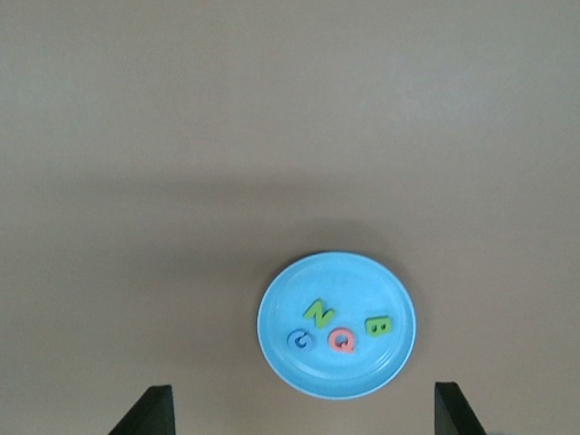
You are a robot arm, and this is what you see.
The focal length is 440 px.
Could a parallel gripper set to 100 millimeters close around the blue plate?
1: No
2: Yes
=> 1
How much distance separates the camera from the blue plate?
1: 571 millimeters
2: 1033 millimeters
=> 1
